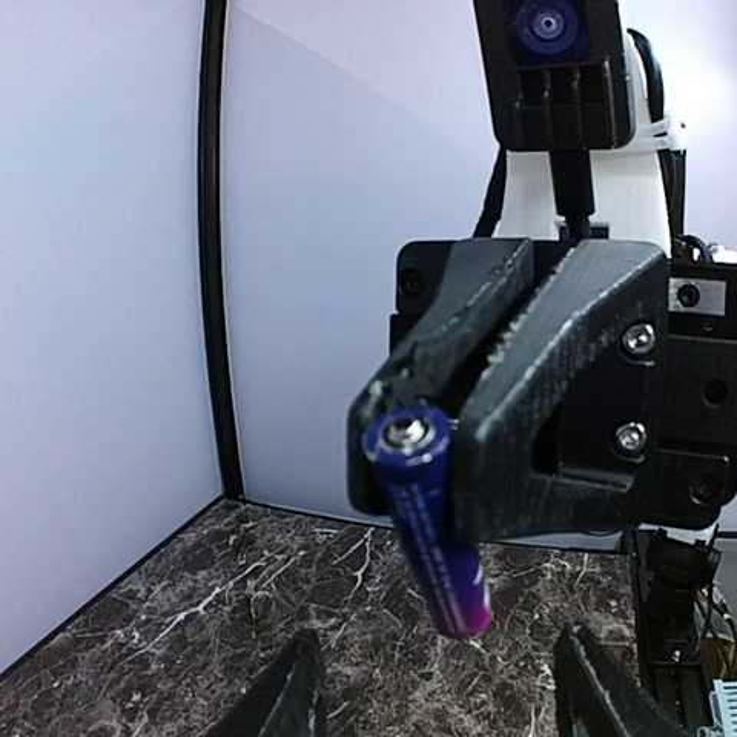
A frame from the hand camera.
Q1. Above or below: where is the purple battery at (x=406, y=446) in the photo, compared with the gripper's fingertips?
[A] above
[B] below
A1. [A]

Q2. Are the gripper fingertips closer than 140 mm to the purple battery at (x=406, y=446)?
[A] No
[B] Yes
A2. [B]

